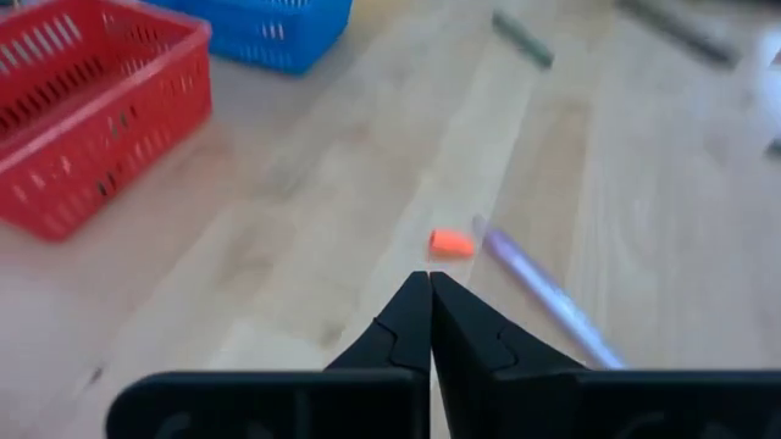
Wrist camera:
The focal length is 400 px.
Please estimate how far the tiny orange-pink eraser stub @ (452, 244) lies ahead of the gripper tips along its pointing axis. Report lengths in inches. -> Around 3.8 in
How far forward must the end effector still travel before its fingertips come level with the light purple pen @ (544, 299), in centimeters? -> Around 7.7 cm
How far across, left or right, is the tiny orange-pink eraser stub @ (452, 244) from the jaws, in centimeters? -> Right 2.0 cm
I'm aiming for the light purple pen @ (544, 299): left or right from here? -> Right
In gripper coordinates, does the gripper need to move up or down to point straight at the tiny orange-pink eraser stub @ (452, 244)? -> Down
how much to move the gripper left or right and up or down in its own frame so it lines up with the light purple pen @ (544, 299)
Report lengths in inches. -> Right 2.6 in; down 1.9 in
